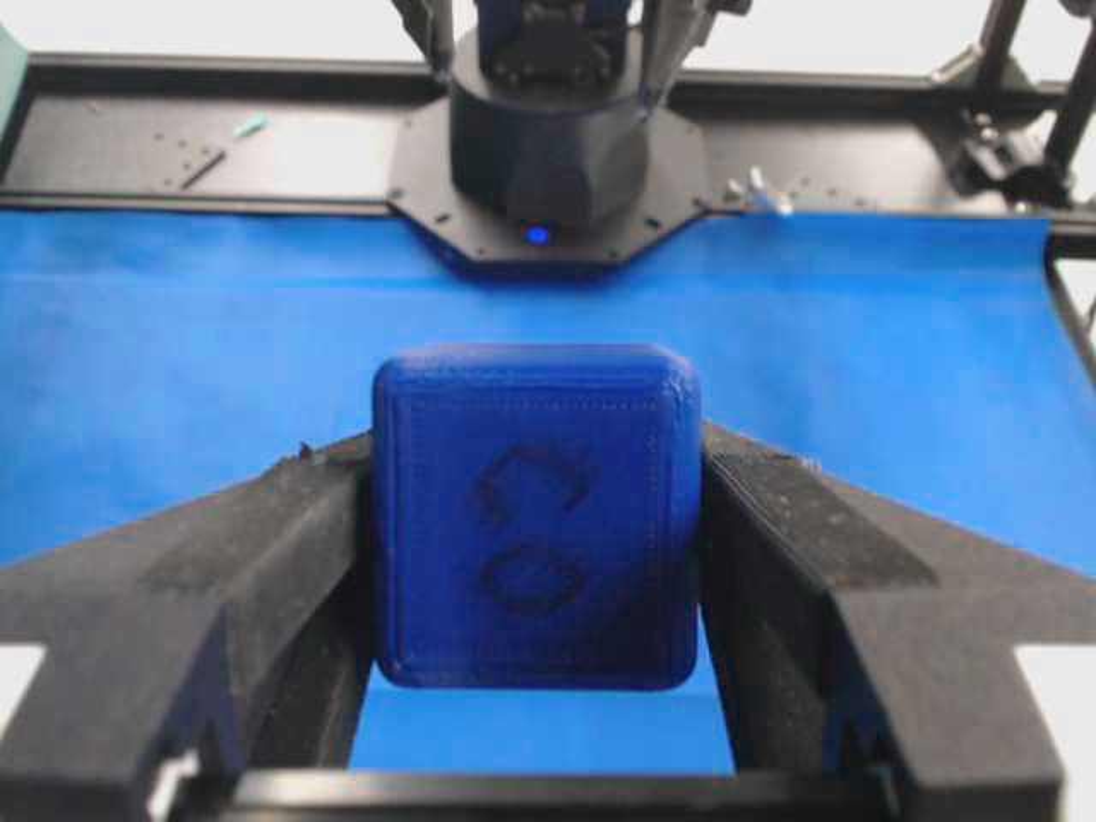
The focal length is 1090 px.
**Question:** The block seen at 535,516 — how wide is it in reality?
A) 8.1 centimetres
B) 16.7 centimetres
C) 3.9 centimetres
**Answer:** C

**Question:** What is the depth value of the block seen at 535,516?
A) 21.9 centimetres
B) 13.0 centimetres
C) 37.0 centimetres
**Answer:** B

